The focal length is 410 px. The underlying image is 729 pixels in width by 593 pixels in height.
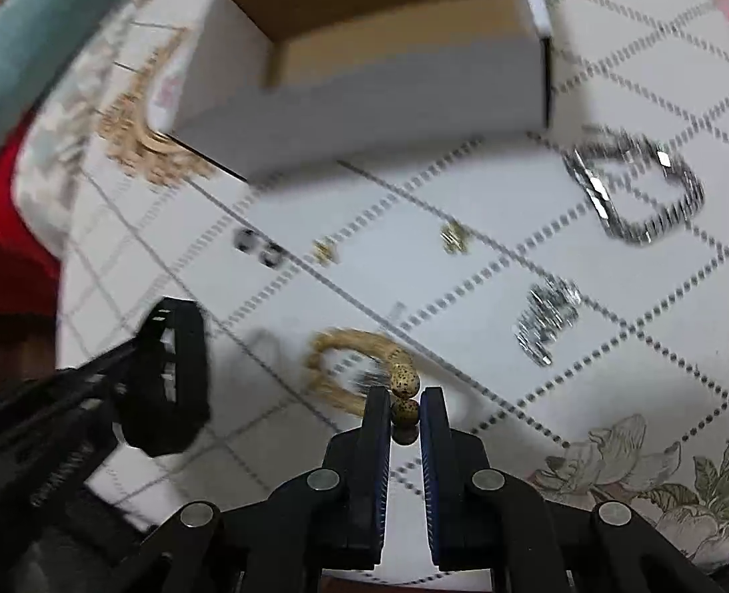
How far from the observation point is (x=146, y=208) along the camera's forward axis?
0.28 metres

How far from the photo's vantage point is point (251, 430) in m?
0.21

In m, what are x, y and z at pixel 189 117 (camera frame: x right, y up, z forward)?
(-0.091, 0.090, 0.183)

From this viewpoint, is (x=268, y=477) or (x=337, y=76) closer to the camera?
(x=337, y=76)

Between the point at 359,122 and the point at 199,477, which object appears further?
the point at 199,477

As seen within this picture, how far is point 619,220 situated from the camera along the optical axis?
157 millimetres

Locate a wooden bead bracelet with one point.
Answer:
(354, 368)

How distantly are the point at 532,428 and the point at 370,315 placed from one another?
3.60 inches

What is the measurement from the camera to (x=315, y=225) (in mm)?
216

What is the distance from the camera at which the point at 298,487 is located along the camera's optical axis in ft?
0.25

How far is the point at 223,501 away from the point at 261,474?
0.128ft

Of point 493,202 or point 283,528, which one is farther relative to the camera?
point 493,202

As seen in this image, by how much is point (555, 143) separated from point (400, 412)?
0.15 meters

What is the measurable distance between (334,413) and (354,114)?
14.5cm

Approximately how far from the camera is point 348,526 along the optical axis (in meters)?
0.07

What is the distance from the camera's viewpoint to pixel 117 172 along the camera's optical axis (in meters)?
0.31

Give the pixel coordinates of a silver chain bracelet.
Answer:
(634,194)

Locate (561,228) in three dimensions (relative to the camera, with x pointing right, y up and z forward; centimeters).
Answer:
(8.8, 3.1, 16.7)

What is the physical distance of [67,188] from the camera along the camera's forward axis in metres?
0.37
